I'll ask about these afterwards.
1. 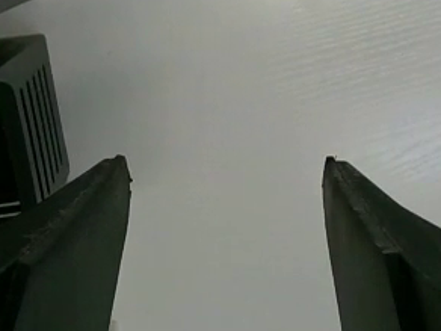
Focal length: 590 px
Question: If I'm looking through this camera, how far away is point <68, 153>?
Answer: 318 millimeters

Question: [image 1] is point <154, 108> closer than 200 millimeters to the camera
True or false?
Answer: False

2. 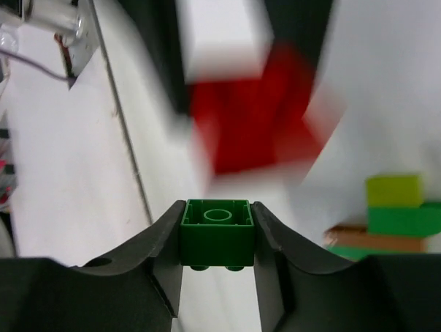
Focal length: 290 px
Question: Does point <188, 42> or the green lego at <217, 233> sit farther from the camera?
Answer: Point <188, 42>

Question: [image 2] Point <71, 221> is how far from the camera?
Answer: 552 millimeters

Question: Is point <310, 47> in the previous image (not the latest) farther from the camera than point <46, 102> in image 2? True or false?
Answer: False

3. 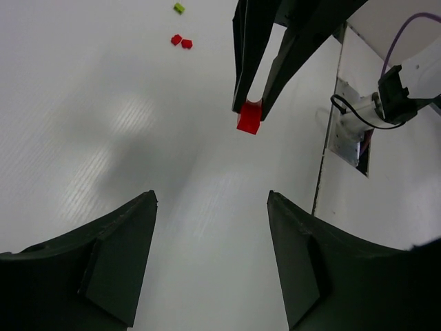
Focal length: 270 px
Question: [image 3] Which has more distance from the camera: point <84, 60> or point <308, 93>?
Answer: Point <308, 93>

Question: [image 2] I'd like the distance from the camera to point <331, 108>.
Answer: 238 millimeters

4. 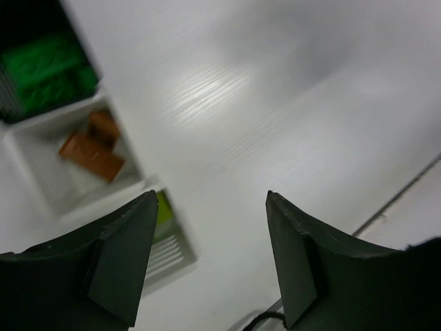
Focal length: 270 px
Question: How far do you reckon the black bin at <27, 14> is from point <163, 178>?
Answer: 199 millimeters

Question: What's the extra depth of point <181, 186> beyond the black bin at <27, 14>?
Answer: 128 millimeters

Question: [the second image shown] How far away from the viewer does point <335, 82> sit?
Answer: 235 millimeters

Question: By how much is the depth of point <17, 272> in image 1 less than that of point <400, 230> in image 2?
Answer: 96 millimeters

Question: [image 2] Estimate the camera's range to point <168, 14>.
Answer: 63 millimeters

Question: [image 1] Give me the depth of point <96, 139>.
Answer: 318 millimeters

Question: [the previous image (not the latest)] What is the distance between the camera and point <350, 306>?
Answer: 61 millimeters

